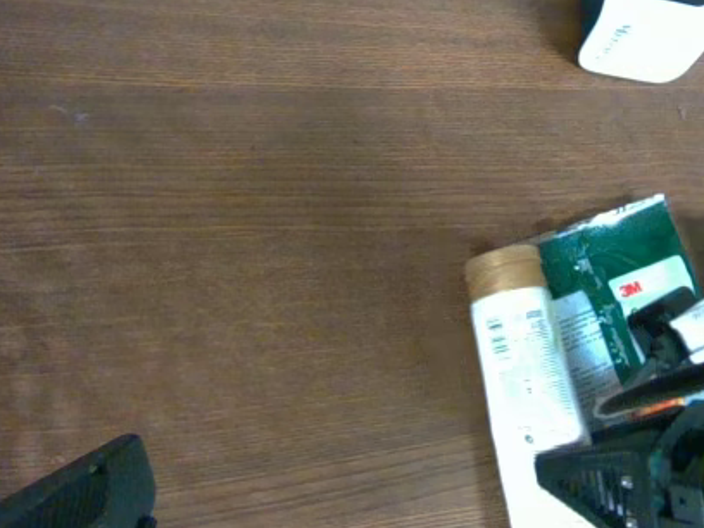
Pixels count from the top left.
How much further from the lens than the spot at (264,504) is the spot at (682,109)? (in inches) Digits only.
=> 3.6
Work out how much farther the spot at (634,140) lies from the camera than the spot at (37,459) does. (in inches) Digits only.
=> 3.2
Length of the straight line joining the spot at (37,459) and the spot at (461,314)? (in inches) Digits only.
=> 9.9
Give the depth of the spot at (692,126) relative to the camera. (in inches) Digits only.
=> 16.2
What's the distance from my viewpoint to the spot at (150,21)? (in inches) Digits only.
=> 15.4
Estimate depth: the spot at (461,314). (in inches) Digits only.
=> 14.2
